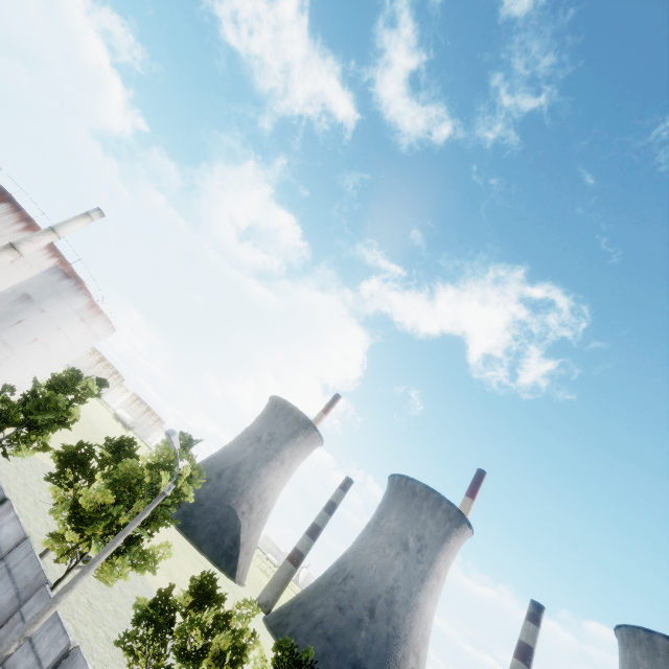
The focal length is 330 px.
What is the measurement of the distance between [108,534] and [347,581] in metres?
73.9

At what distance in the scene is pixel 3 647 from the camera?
10.6 meters

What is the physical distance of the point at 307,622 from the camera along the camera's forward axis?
6644cm

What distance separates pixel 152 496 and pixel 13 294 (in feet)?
153

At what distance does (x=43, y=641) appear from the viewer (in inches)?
456

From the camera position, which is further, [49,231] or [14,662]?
[49,231]

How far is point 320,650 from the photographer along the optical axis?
202 ft

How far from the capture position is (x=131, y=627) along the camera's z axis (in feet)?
82.6

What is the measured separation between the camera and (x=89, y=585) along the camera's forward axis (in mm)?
25328

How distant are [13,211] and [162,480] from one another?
8304 cm

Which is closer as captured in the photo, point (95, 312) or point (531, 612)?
point (95, 312)

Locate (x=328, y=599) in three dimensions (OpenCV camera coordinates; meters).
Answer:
(-1.21, 55.60, 70.19)

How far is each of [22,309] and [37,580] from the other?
153 feet

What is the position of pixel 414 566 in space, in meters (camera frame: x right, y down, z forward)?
(17.80, 51.52, 74.44)

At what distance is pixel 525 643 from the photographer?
69.6 metres

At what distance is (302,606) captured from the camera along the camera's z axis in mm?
70625

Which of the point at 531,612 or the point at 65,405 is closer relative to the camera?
the point at 65,405

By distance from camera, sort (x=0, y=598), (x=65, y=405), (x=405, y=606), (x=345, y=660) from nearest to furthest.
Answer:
(x=0, y=598) → (x=65, y=405) → (x=345, y=660) → (x=405, y=606)

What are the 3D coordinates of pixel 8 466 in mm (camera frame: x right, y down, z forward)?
(-30709, 12471, 31547)

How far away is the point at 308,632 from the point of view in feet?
212

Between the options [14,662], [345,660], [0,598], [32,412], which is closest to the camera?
[14,662]

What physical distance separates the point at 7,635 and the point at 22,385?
1898 inches

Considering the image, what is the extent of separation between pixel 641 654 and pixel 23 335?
118 meters
